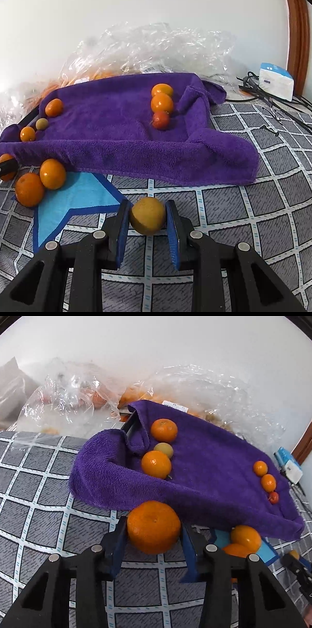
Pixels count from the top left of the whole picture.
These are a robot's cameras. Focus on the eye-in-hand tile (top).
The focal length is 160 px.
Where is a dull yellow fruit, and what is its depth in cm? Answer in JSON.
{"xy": [147, 215], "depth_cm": 10.2}
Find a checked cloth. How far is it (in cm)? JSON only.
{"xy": [273, 207], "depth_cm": 10.5}
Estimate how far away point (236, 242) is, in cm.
9.6
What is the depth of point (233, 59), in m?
0.336
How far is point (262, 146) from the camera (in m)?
0.153
